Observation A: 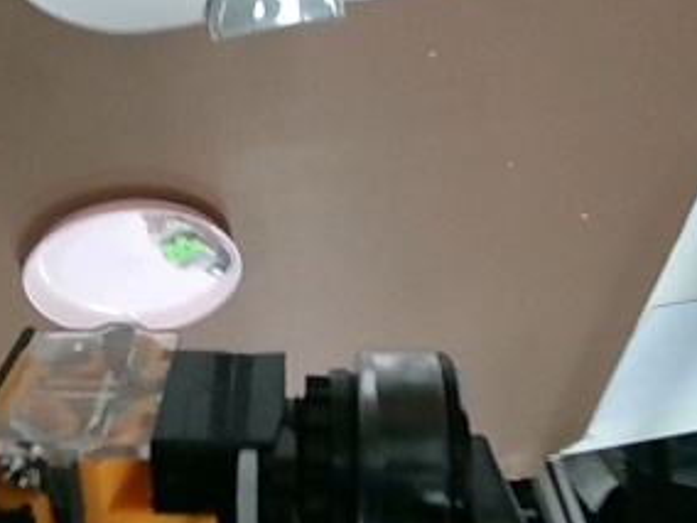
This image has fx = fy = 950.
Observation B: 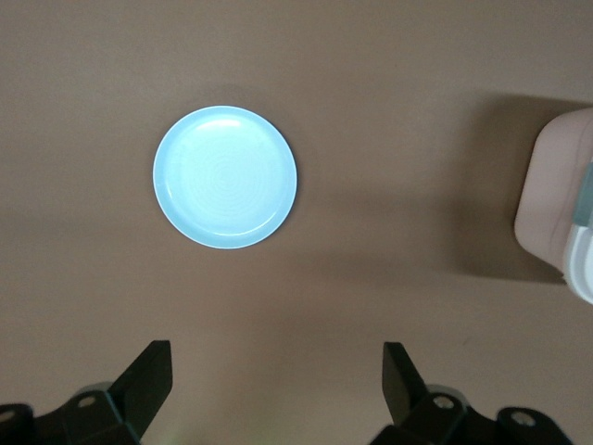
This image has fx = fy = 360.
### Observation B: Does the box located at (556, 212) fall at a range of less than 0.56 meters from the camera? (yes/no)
Yes

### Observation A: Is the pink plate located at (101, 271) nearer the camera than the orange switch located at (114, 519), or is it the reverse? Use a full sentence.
Of the orange switch located at (114, 519) and the pink plate located at (101, 271), the one nearer the lens is the orange switch.

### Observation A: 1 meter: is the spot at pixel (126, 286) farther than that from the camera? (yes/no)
No

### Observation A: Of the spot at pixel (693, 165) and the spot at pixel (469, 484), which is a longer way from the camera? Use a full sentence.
Comparing the spot at pixel (469, 484) and the spot at pixel (693, 165), the more distant object is the spot at pixel (693, 165).

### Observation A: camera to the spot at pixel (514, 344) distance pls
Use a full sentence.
From the lens, the spot at pixel (514, 344) is about 1.071 meters away.

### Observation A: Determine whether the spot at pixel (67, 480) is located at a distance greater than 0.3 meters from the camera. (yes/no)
No

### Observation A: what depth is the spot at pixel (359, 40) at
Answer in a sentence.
The distance from the camera to the spot at pixel (359, 40) comes out to 0.654 meters.

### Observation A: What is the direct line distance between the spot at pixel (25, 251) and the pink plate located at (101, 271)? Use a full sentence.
The distance separating the spot at pixel (25, 251) and the pink plate located at (101, 271) is roughly 0.067 meters.

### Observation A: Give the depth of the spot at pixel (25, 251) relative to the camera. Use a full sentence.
The spot at pixel (25, 251) appears at a camera distance of 0.768 meters.

